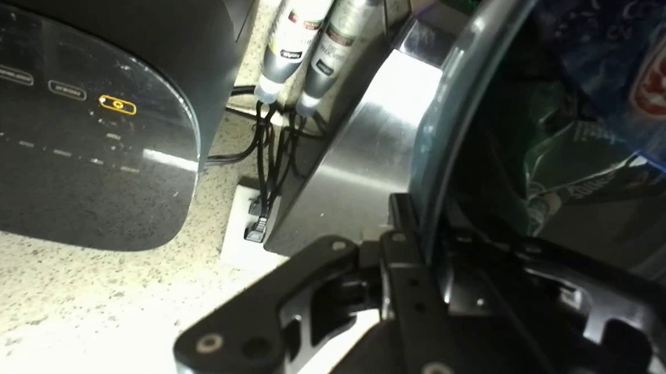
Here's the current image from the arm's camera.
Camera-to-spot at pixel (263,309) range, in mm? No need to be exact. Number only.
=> 96
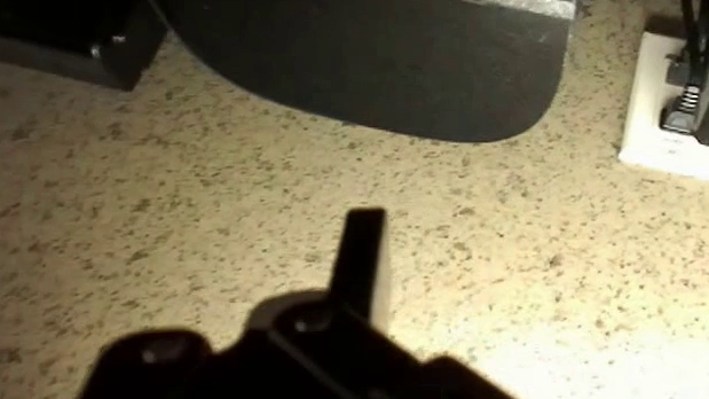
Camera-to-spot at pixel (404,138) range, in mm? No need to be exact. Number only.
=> 590
